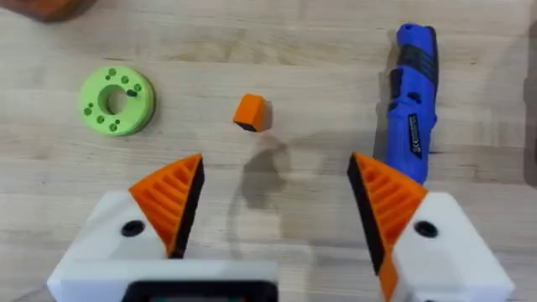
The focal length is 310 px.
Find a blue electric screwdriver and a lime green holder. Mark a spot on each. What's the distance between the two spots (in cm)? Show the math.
Blue electric screwdriver: pixel (414, 75), depth ≈ 35.0 cm
Lime green holder: pixel (112, 78), depth ≈ 37.9 cm
Gap across the image ≈ 36.0 cm
Depth gap = 37.9 − 35.0 = 2.9 cm
Total distance = √(gap across the image² + depth gap²) = √(36.0² + 2.9²) = 36.1 cm
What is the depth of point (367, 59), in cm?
39.0
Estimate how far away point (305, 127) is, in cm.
38.9
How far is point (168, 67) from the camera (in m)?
0.399
